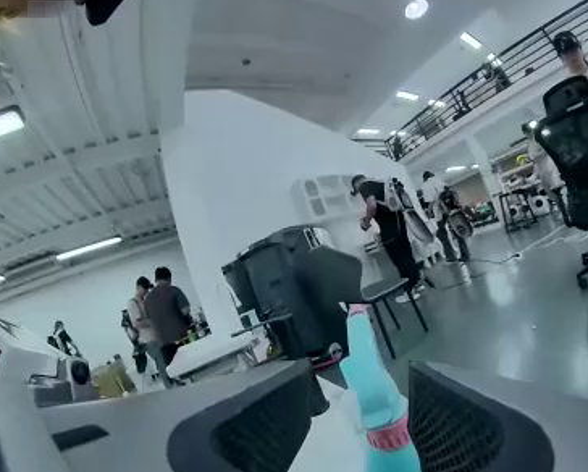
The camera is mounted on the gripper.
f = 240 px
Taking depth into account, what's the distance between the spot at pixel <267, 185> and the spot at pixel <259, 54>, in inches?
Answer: ~172.0 inches
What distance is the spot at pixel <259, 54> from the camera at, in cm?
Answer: ~536.1 centimetres
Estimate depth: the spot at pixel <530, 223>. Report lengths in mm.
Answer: ~2957 millimetres
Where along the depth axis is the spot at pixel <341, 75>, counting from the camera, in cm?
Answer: ~638.4 centimetres
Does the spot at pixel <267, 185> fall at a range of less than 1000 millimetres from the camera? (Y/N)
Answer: N
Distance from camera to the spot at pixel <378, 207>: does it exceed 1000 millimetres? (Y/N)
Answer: Y
